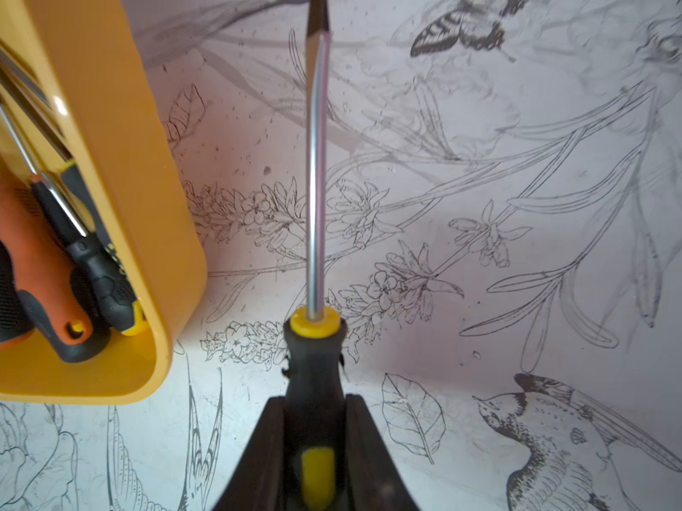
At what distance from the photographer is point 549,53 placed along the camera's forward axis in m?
0.199

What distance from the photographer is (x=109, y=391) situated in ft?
0.442

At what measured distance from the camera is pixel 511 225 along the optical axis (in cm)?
18.6

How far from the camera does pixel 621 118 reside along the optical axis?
0.191 metres

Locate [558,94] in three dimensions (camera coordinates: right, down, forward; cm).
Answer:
(13.6, -9.6, 19.5)

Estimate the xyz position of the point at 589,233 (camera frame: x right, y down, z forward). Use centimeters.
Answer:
(14.4, -1.2, 18.3)

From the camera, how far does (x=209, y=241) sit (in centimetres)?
19.4

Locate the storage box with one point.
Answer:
[125,132]

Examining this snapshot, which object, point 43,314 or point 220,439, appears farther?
point 220,439

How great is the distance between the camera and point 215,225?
0.195m

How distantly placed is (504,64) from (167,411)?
12.23 inches

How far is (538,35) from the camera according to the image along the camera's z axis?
20.1cm

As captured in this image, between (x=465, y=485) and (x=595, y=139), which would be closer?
(x=465, y=485)

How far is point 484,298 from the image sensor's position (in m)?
0.181

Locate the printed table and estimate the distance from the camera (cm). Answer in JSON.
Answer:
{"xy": [532, 309], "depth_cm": 17.9}

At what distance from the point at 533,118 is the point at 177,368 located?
10.93 inches

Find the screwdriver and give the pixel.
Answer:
[313,221]

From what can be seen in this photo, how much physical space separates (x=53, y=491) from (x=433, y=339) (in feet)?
0.892

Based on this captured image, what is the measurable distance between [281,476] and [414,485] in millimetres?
133

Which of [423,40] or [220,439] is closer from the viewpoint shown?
[220,439]
